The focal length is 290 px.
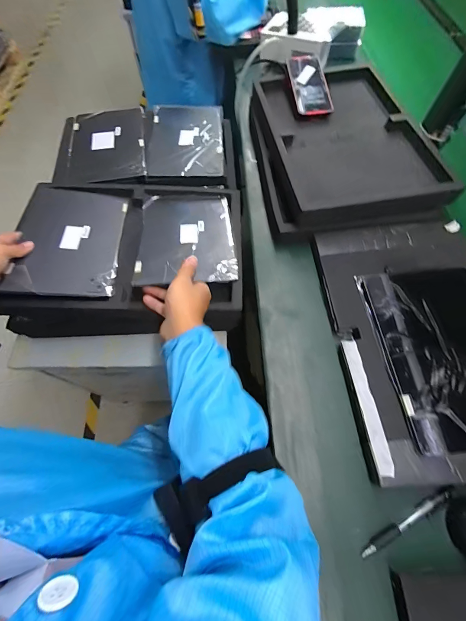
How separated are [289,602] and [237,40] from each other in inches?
43.66

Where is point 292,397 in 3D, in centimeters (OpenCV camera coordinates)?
(8.5, 12.4, 44.0)

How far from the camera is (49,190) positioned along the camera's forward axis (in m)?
0.557

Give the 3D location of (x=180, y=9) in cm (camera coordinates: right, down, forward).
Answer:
(-15.0, -85.3, 75.1)

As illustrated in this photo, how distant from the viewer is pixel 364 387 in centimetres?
42.0

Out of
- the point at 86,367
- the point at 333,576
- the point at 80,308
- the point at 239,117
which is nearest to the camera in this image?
the point at 333,576

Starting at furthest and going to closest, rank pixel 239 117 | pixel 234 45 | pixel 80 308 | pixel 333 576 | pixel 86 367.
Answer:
pixel 234 45
pixel 239 117
pixel 86 367
pixel 80 308
pixel 333 576

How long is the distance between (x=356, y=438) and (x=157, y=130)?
74.0 cm

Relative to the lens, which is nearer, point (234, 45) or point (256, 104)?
point (256, 104)

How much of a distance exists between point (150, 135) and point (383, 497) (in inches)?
31.38

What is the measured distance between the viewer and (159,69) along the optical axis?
98.1 cm

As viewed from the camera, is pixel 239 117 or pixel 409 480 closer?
pixel 409 480

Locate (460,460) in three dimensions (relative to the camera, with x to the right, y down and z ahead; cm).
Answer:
(27.7, 18.1, 37.8)

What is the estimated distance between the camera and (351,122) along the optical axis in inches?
23.06

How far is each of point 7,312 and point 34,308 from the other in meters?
0.056

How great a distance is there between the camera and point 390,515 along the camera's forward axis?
1.246ft

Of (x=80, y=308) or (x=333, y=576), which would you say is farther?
(x=80, y=308)

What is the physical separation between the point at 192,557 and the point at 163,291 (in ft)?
1.065

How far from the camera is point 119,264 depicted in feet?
1.658

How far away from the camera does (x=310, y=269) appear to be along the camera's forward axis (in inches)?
20.30

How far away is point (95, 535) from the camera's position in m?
0.245

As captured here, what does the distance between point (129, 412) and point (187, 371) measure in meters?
0.853

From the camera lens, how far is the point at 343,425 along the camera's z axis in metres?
0.423
